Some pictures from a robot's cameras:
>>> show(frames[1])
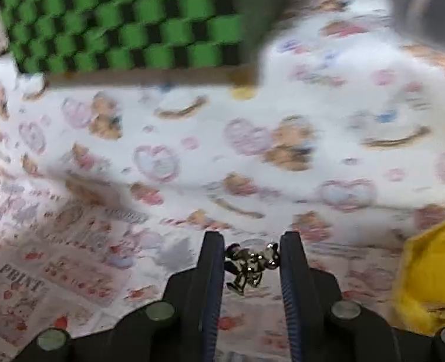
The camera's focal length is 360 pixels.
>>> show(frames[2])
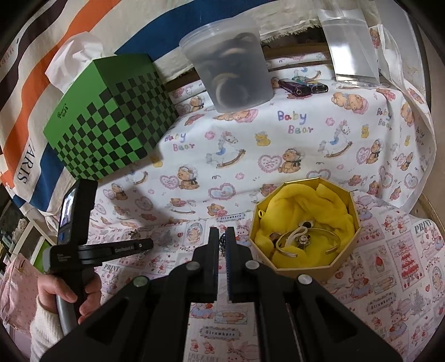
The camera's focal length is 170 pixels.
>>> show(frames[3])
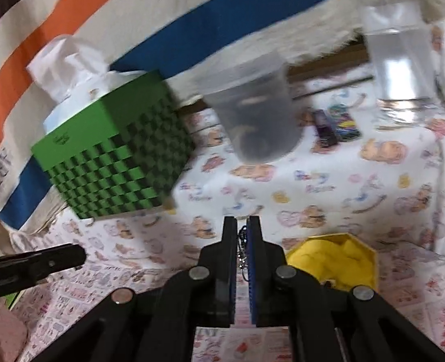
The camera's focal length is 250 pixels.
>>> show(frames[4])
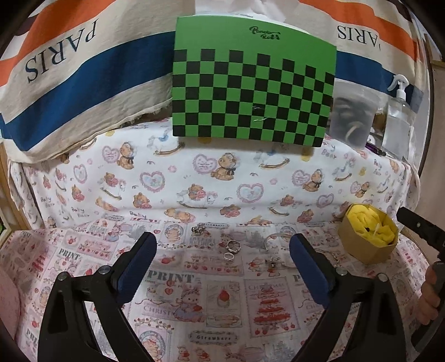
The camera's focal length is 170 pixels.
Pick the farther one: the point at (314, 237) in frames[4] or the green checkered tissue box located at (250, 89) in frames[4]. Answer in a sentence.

The point at (314, 237) in frames[4] is deeper.

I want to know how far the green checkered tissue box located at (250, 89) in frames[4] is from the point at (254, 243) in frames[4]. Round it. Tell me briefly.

approx 19 cm

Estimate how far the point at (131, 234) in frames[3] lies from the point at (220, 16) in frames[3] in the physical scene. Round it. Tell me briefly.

Approximately 32 cm.

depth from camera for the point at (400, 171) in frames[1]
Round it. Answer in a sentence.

That's 20 cm.

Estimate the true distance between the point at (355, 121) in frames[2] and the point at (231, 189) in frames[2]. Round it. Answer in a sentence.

It comes to 18 cm.

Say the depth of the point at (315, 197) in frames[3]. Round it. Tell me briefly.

23 cm.

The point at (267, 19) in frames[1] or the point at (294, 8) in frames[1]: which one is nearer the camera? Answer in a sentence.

That's the point at (267, 19) in frames[1].

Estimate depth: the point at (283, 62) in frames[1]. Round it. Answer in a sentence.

The point at (283, 62) in frames[1] sits about 18 cm away.

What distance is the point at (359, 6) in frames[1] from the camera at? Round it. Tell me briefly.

24 cm from the camera.

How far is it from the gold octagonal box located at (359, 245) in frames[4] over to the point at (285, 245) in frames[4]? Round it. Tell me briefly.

Just about 12 cm.

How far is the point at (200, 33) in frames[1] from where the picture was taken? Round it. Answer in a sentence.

It's 16 cm away.

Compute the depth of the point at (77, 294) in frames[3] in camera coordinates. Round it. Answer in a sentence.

I'd estimate 40 cm.

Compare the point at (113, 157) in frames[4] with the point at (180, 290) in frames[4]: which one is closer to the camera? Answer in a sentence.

It's the point at (180, 290) in frames[4].

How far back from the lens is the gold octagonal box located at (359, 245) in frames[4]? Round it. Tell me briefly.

Approximately 18 cm.

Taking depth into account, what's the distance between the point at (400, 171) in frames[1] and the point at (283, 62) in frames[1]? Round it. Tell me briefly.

Close to 10 cm.

